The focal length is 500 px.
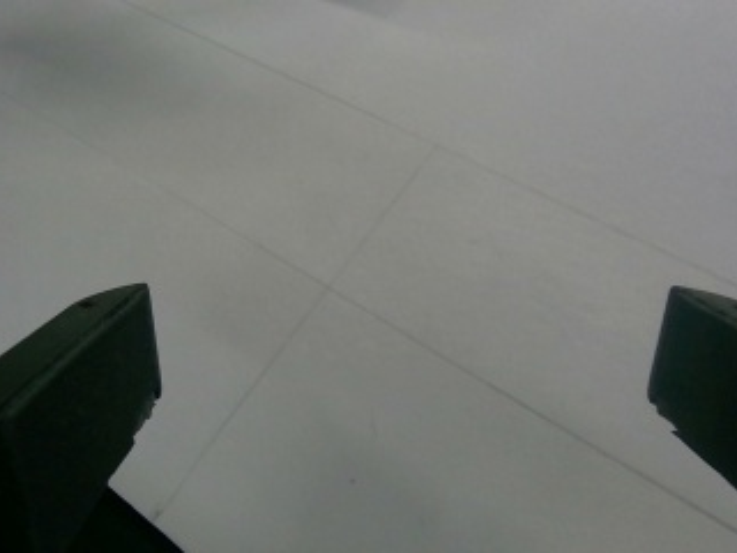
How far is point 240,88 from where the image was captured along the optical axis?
0.27 m

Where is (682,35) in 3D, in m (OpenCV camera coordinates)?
(0.175, -0.134, 0.281)

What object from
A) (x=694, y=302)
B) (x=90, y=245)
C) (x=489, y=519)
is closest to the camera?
(x=694, y=302)

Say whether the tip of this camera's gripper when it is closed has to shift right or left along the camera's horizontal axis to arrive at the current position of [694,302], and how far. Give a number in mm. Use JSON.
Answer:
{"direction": "right", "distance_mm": 49}

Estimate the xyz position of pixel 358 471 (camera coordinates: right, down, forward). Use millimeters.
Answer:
(-4, 70, 181)

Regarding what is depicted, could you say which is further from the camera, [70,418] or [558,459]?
[558,459]

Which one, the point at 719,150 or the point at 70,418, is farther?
the point at 719,150

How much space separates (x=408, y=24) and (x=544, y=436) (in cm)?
23.3

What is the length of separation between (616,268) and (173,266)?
19.2cm

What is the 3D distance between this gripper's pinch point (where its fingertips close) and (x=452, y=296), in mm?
103

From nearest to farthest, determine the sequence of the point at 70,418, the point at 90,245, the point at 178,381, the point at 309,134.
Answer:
the point at 70,418
the point at 178,381
the point at 90,245
the point at 309,134

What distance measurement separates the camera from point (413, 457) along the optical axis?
183 millimetres

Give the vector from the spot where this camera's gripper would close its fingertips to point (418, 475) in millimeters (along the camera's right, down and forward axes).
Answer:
(12, 65, 67)

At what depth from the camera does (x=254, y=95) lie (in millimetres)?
265

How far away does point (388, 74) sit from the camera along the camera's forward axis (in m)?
0.27

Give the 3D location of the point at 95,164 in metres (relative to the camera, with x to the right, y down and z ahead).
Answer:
(-0.136, -0.056, 0.245)

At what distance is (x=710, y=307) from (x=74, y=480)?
0.324 ft

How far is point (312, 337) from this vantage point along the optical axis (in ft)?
0.67

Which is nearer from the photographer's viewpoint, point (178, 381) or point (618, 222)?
point (178, 381)

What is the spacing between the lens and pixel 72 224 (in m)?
0.23

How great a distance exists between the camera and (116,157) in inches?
9.74

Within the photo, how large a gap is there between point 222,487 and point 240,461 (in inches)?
0.41

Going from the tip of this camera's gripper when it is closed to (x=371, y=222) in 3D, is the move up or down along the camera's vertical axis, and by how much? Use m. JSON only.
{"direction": "up", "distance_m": 0.031}

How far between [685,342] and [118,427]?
94 millimetres

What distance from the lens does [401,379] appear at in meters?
0.20

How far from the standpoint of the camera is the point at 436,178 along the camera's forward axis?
0.24 meters

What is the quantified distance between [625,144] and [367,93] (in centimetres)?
13.1
